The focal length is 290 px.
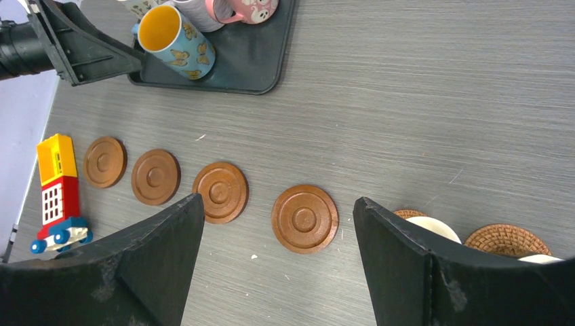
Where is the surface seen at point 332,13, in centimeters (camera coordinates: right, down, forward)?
(8.6, -27.0, 51.4)

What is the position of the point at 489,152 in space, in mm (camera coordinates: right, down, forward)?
(292, -20, 413)

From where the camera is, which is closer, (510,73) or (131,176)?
(510,73)

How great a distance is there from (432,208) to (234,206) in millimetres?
313

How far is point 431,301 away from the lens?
0.239 feet

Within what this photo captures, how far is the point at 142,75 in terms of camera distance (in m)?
0.62

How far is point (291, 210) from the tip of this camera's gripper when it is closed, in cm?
33.4

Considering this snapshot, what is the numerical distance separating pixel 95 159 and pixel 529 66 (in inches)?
31.06

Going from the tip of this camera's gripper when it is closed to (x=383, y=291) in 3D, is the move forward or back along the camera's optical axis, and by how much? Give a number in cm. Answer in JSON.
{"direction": "back", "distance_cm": 4.3}

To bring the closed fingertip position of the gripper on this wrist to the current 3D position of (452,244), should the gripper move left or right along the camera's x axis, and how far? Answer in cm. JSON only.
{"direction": "right", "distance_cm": 5.3}

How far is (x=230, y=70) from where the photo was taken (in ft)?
1.83

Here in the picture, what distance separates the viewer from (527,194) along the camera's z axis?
1.289ft

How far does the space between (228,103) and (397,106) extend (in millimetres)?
298

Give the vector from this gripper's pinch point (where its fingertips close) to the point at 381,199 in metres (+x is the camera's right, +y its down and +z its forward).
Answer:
(0.152, 0.032, 0.299)

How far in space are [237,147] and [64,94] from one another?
486mm

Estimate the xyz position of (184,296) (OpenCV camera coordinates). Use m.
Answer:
(-0.042, 0.054, 0.122)

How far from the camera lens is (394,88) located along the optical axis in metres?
0.47

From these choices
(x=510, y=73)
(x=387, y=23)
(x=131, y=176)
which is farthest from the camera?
(x=131, y=176)

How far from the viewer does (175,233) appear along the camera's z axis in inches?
4.33

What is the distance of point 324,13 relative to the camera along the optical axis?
518mm

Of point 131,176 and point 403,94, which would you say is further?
point 131,176

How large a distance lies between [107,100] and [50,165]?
18.5 centimetres

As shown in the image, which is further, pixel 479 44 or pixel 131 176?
pixel 131 176

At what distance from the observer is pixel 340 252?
1.493 feet

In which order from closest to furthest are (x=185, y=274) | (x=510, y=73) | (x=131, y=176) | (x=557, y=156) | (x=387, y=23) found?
1. (x=185, y=274)
2. (x=557, y=156)
3. (x=510, y=73)
4. (x=387, y=23)
5. (x=131, y=176)

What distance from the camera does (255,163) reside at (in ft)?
1.70

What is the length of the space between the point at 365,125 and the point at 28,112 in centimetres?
79.2
